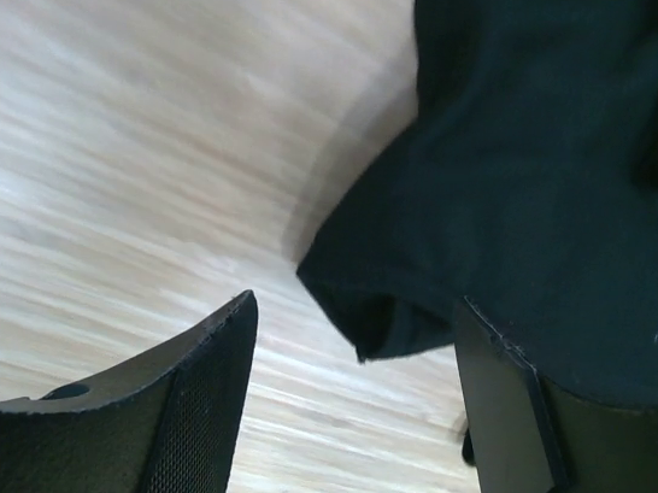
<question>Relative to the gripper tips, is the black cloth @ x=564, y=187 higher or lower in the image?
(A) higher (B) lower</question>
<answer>(A) higher</answer>
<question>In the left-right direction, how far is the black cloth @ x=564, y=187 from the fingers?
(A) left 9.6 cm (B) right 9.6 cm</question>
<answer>(B) right 9.6 cm</answer>
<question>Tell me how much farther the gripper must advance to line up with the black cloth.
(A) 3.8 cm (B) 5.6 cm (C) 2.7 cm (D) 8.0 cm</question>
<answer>(D) 8.0 cm</answer>
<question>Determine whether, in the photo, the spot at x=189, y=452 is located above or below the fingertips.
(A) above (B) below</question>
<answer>(B) below</answer>
